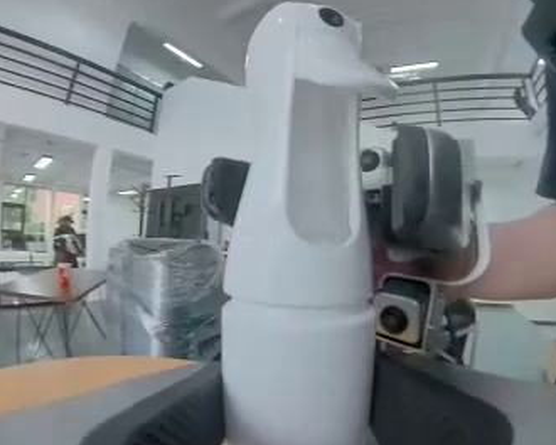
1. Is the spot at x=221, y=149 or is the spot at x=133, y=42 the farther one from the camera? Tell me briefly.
The more distant is the spot at x=133, y=42.
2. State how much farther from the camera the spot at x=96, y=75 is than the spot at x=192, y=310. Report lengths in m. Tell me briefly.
It's 2.55 meters deeper.
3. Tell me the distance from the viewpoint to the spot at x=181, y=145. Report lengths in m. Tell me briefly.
Maybe 4.58 meters.
